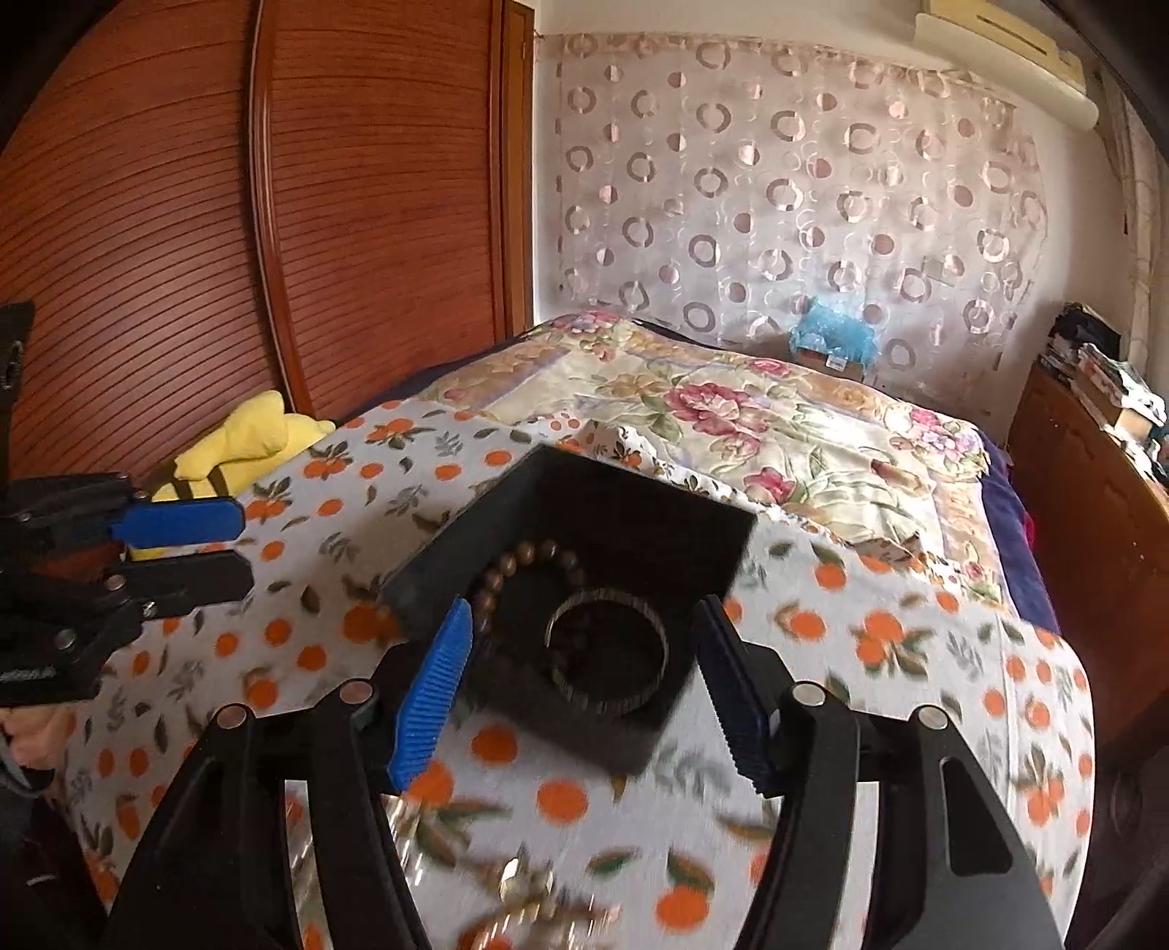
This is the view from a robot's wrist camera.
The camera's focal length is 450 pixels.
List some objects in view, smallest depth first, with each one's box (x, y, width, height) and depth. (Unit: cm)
- black open box: [382, 445, 373, 330]; 23.6 cm
- brown beaded bracelet: [472, 539, 115, 96]; 24.8 cm
- yellow plush toy: [131, 390, 204, 170]; 51.3 cm
- floral bedspread: [421, 311, 587, 293]; 80.4 cm
- blue tissue pack: [789, 300, 89, 70]; 160.3 cm

